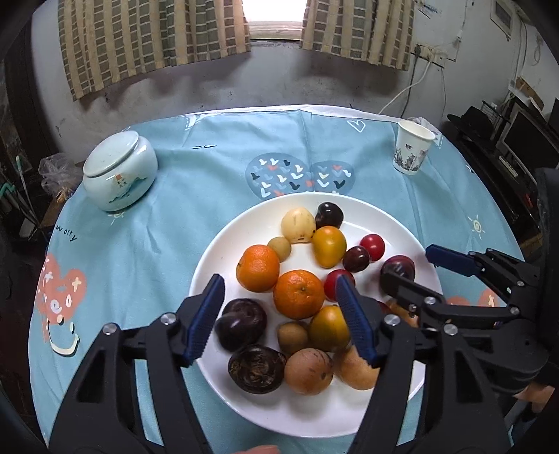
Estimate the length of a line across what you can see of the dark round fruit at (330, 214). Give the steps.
True span ≈ 3.1 cm
Opposite edges: (315, 216), (343, 214)
Span in pixels = √((343 − 315)² + (216 − 214)²) = 28 px
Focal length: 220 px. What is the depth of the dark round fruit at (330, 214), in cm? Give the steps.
Distance from the camera = focal length × true span ÷ span in pixels = 220 × 3.1 ÷ 28 = 24.4 cm
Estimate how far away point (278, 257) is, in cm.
21.3
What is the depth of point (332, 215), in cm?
23.0
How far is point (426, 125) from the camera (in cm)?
44.4
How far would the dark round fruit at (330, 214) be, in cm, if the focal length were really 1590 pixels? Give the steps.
Distance from the camera = focal length × true span ÷ span in pixels = 1590 × 3.1 ÷ 28 = 176.0 cm
